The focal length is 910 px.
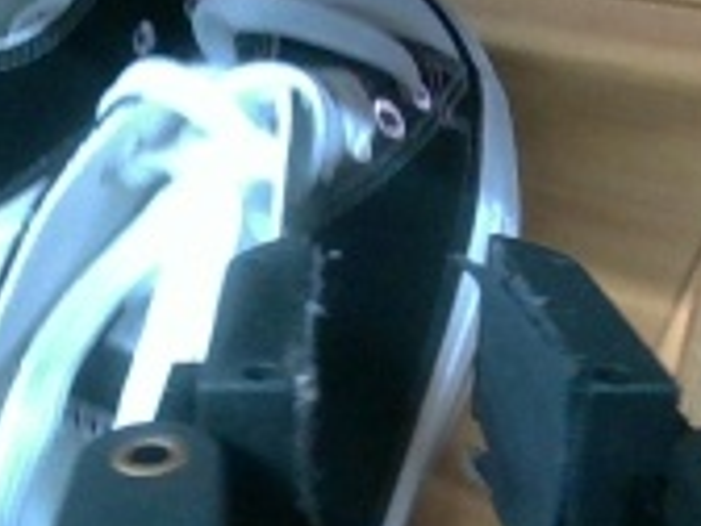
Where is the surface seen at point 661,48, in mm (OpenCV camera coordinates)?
(94, -65, 281)

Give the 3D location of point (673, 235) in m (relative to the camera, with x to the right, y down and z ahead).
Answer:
(0.080, -0.007, 0.229)

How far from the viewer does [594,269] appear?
0.738 ft

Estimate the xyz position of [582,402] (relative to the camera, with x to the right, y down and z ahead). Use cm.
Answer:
(1.9, 1.2, 7.7)

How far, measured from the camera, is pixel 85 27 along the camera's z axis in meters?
0.229

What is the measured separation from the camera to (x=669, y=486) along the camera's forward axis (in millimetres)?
74

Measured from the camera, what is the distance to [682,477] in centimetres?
7.2

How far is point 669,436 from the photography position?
0.077 metres

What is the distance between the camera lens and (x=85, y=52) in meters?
0.230

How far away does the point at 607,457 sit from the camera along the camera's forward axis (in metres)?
0.078

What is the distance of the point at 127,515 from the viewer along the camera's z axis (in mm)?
64

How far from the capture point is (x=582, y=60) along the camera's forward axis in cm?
28.3

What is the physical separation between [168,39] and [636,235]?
13.6cm
